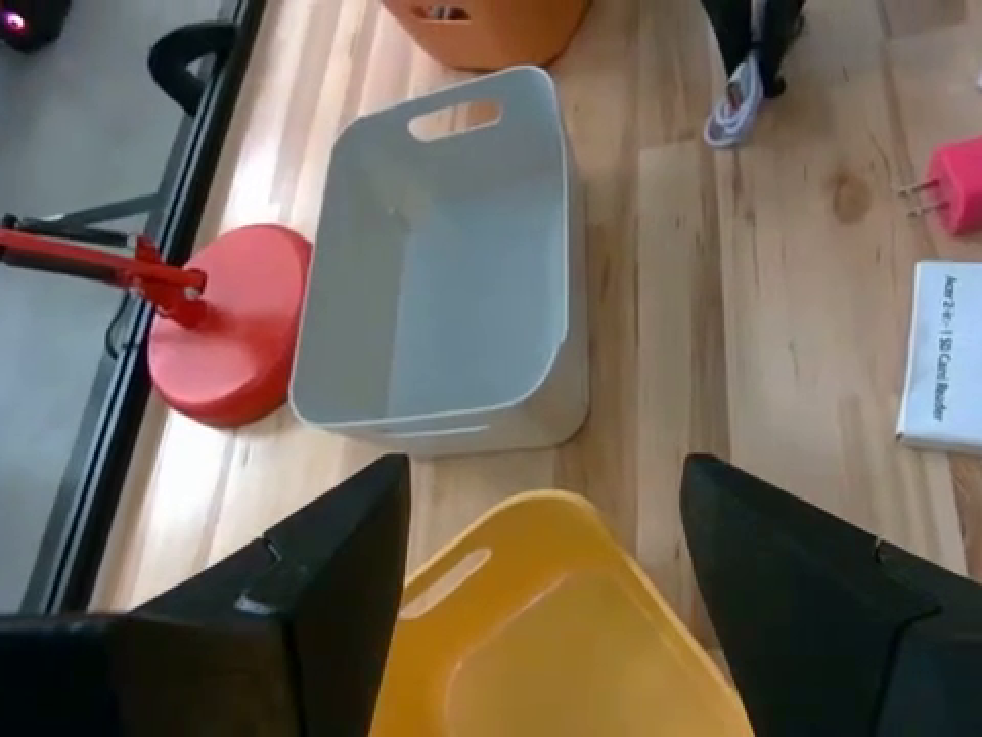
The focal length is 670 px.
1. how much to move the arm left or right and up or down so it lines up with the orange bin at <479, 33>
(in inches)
1.0 in left, then 4.7 in up
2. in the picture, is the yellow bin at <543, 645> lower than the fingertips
yes
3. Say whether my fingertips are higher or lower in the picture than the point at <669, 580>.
higher
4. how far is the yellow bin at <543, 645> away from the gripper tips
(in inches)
9.0 in
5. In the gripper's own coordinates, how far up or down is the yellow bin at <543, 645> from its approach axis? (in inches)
6.7 in down
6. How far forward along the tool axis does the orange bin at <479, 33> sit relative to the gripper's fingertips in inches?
15.6 in
